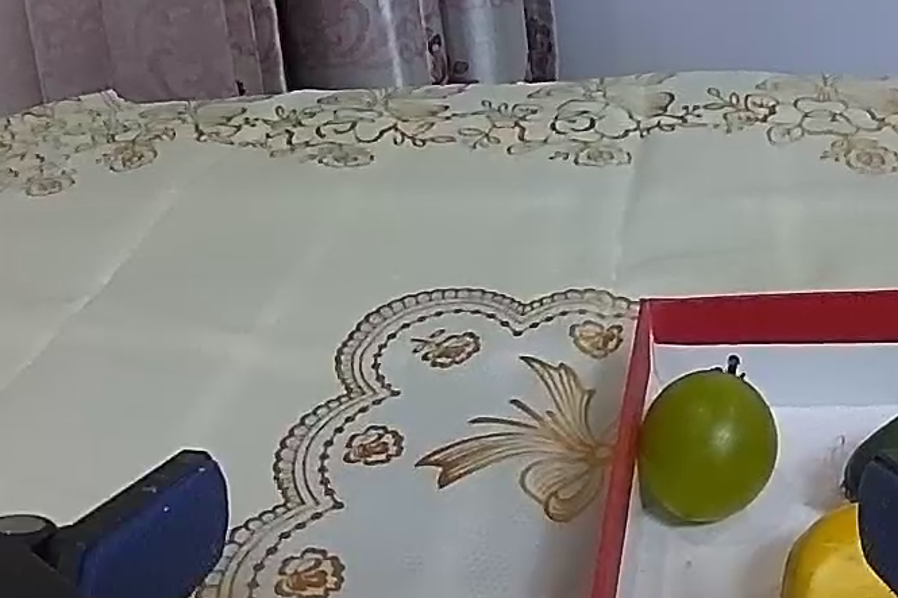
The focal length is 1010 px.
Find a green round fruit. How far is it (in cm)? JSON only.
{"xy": [706, 451], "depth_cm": 22.7}
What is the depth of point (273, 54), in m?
0.824
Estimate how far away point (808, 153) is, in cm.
43.6
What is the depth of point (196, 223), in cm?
42.0
